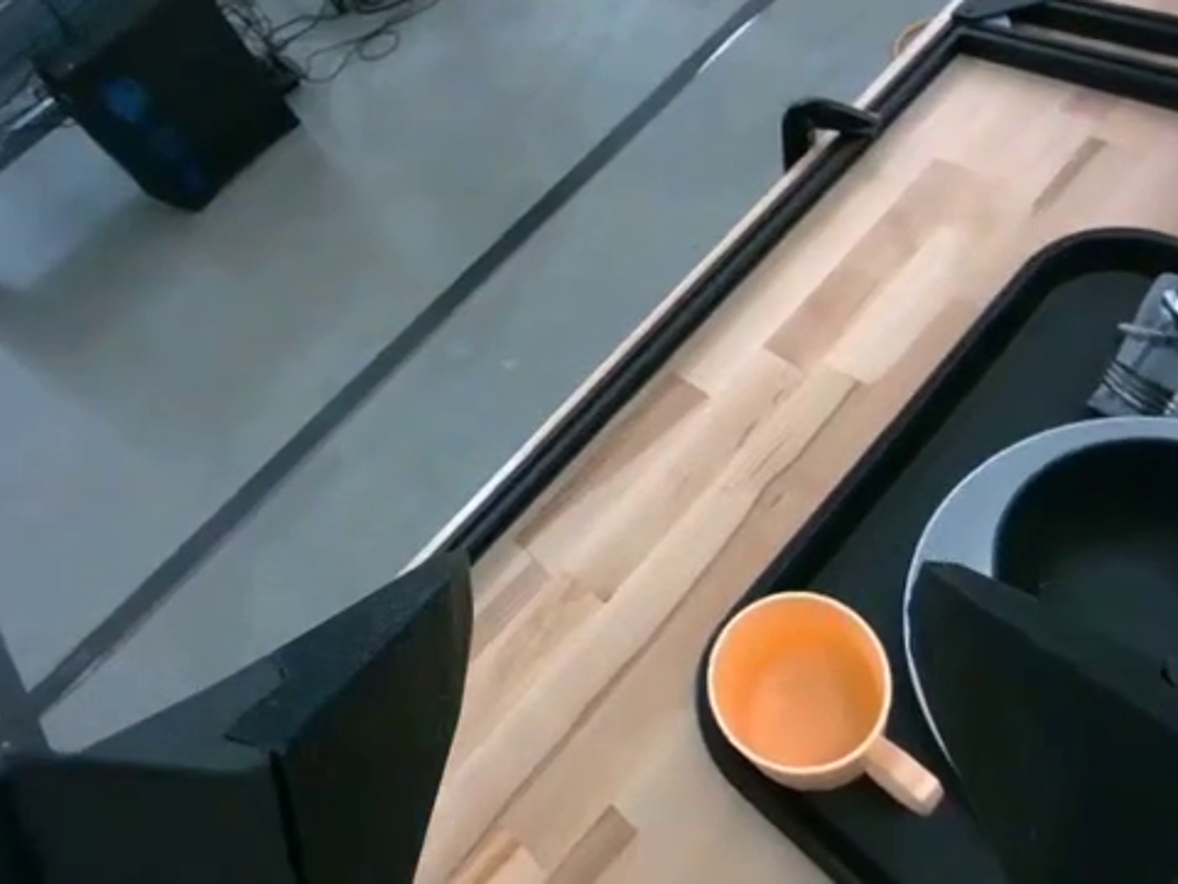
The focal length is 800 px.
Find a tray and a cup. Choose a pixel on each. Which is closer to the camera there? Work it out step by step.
Tray: pixel (1012, 384), depth ≈ 51.9 cm
Cup: pixel (798, 661), depth ≈ 43.2 cm
Compare the depths: 43.2 < 51.9
Closer to the camera: cup
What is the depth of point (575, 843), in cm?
45.7
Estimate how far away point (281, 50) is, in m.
2.740
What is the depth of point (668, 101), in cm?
208.7
